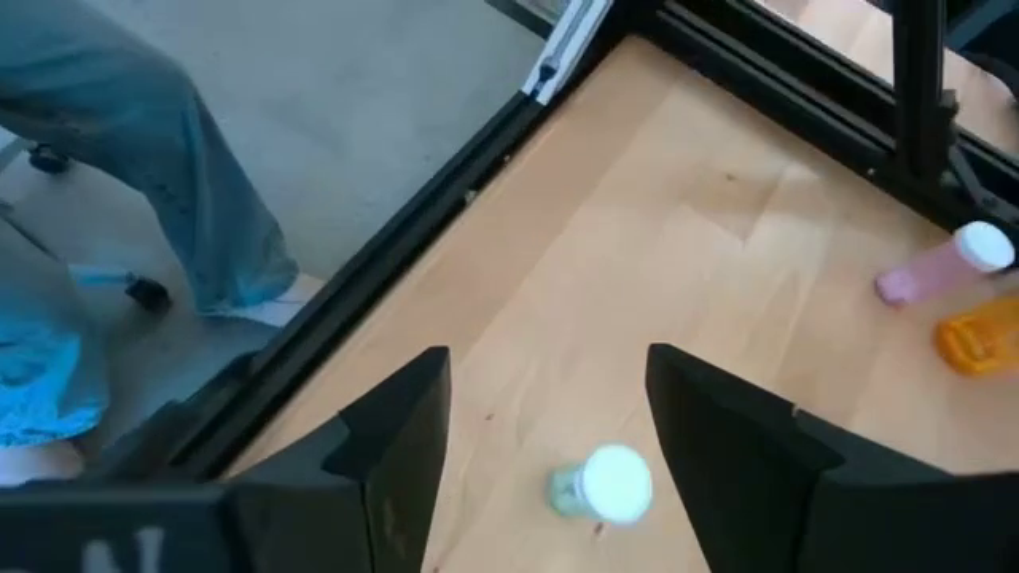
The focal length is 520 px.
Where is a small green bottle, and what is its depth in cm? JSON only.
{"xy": [602, 484], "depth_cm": 18.4}
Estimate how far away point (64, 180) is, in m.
1.103
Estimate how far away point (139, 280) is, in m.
1.003
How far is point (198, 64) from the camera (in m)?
1.290
